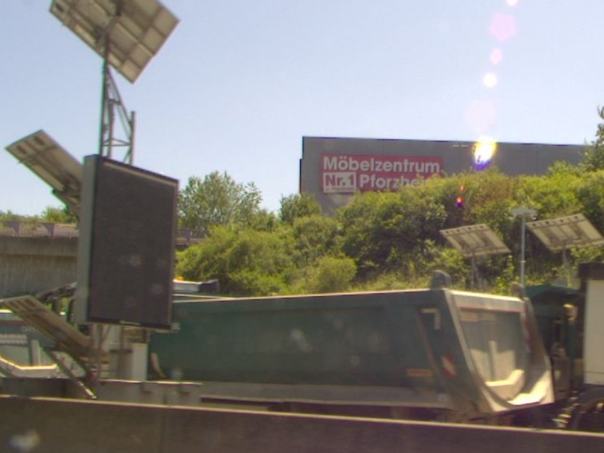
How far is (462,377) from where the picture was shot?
31.2 ft

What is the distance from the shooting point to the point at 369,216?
45.9 meters

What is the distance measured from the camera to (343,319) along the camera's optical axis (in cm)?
1087

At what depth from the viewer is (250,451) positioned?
7.20 metres

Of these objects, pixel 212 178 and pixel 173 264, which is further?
pixel 212 178

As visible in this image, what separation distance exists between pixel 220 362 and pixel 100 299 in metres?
2.67

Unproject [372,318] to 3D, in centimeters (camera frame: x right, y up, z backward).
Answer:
(95, -120, -1052)

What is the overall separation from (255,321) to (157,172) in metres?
2.50

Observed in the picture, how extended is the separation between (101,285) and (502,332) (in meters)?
5.42

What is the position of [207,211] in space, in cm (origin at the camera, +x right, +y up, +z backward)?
(-793, 109, -7030)

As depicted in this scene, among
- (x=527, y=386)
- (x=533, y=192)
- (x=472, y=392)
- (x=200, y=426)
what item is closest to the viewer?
(x=200, y=426)

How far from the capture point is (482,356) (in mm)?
10298

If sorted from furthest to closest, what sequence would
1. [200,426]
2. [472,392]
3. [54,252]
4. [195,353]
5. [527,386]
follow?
[54,252]
[195,353]
[527,386]
[472,392]
[200,426]

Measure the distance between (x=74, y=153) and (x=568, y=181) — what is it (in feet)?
111

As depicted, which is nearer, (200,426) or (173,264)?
(200,426)

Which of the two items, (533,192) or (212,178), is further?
(212,178)

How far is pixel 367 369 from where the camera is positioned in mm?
10563

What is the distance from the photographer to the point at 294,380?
1154cm

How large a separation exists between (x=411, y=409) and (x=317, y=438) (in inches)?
154

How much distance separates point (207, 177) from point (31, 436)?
66.1 metres

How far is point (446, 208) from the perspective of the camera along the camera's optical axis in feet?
146

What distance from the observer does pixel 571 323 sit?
37.7 ft

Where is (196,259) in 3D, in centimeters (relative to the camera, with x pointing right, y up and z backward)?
(-655, -209, -5144)
